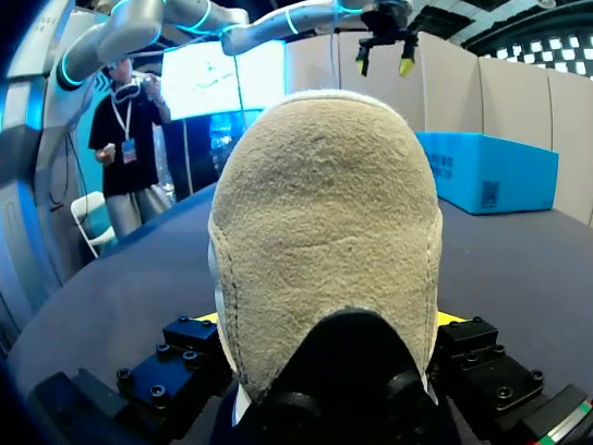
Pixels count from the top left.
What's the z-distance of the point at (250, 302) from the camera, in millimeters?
The point at (250, 302) sits about 64 mm away.
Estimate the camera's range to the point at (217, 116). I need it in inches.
That's 77.6 in.
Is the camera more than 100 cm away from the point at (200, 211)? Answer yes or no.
no
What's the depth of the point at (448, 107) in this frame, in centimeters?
Maybe 142.4 cm.
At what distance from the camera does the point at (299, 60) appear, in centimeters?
Close to 162.5 cm.
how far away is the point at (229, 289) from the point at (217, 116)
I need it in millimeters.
Somewhere around 2303 mm.
